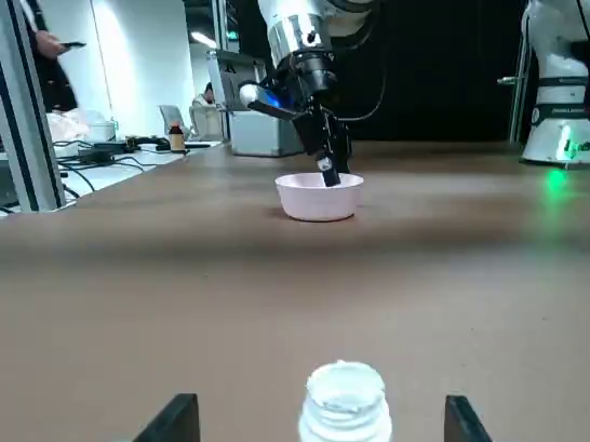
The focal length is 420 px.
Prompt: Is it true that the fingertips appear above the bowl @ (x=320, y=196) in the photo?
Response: No.

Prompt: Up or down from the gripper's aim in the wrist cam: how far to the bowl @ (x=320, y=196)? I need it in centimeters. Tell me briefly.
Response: Approximately 8.9 cm up.

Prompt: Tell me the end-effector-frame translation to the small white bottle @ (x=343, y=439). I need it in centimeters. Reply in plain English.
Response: Should be 0.7 cm to the right, 0.5 cm down and 1.7 cm back.

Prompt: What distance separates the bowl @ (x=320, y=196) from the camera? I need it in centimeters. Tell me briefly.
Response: Roughly 52.4 cm.

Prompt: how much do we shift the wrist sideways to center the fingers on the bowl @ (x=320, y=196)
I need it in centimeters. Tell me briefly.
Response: Roughly 3.2 cm to the left for the bowl @ (x=320, y=196).

